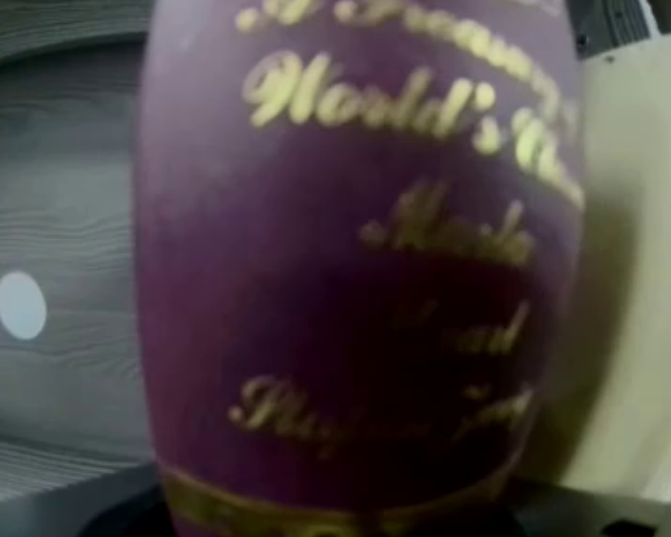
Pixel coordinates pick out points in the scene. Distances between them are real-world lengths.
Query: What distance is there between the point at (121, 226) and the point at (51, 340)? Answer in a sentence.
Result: I get 0.095 m.
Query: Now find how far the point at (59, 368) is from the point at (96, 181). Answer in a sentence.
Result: It's about 0.129 m.
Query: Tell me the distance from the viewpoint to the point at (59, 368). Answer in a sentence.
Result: It's roughly 0.133 m from the lens.
